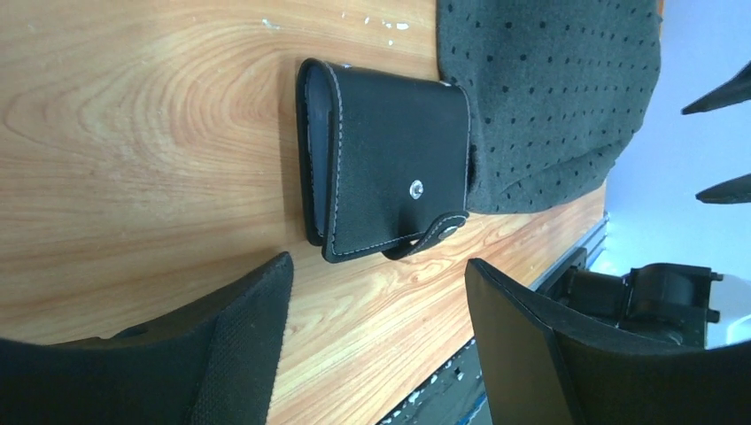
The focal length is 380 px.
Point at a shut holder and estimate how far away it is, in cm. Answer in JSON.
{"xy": [393, 172], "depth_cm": 16.5}
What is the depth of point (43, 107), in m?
0.091
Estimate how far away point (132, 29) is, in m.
0.103
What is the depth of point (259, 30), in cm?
13.1
